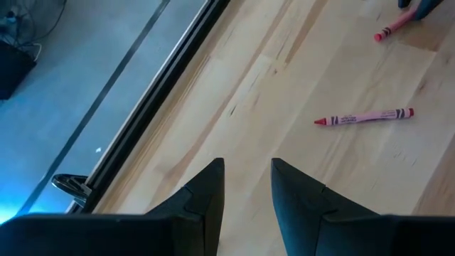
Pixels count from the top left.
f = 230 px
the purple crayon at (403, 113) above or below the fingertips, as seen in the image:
above
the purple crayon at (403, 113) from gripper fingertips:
207 mm
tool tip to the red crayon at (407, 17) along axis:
187 mm
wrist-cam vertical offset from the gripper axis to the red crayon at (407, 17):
87 mm up
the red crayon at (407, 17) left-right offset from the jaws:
188 mm to the right
